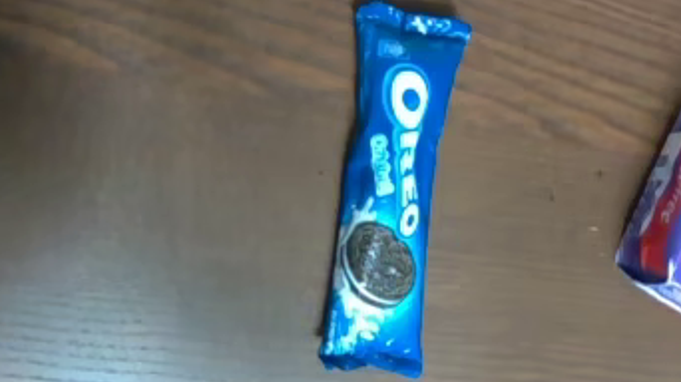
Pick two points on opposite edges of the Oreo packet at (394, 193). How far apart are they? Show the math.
True size ≈ 19.2 cm
Edges: (376, 364), (415, 14)
Size in the image = sqrt((415 - 376)^2 + (364 - 14)^2) = 352 px
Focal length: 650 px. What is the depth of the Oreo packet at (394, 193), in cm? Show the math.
Distance from the camera = focal length * true size / size in the image = 650 * 19.2 / 352 = 35.5 cm
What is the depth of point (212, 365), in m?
0.350
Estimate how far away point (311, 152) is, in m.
0.356
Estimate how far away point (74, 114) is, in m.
0.316
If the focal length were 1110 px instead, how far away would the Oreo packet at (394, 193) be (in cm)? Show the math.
Distance from the camera = focal length * true size / size in the image = 1110 * 19.2 / 352 = 60.5 cm
